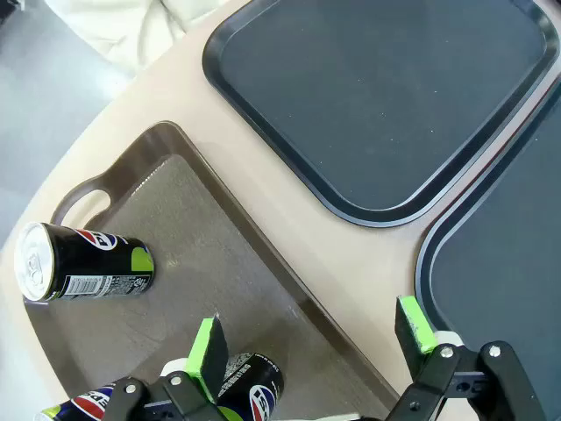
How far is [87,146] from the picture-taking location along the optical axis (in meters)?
0.30

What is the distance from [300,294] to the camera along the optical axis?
9.46 inches

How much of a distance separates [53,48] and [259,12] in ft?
5.02

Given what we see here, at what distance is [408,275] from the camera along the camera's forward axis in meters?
0.23

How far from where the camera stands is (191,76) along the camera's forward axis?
11.23 inches

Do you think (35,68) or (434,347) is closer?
(434,347)

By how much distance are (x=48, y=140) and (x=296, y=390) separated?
1.36m

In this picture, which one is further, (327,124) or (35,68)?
(35,68)

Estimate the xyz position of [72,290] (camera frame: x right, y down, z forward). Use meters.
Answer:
(-0.141, 0.042, 0.173)

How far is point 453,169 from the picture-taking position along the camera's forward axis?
9.11 inches

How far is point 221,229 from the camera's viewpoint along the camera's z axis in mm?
260

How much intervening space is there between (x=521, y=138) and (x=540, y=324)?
0.17 metres

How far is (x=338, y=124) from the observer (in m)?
0.25

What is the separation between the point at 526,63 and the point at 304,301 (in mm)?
320

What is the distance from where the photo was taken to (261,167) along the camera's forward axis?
0.26 meters

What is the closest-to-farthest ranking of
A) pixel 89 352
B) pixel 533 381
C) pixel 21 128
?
1. pixel 533 381
2. pixel 89 352
3. pixel 21 128

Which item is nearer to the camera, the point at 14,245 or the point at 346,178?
the point at 346,178

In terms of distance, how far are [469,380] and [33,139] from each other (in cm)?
157.6

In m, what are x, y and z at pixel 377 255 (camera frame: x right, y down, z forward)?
(0.070, 0.022, 0.239)

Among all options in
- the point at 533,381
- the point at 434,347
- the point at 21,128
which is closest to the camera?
the point at 434,347

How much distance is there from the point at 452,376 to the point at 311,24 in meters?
0.31

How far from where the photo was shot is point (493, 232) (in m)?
0.22

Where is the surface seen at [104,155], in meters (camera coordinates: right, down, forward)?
(-0.195, -0.076, 0.295)
